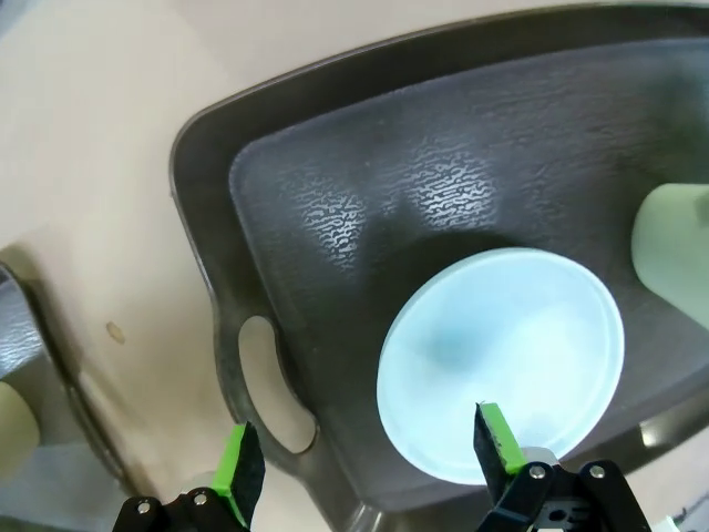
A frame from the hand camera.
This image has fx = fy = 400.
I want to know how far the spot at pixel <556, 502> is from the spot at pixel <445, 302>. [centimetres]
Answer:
9.3
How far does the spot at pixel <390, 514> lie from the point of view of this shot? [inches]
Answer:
9.4
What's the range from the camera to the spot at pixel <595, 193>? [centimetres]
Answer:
19.0
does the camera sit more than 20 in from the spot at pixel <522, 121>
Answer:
no
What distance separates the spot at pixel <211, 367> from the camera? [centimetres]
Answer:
20.9
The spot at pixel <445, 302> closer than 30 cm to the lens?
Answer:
yes
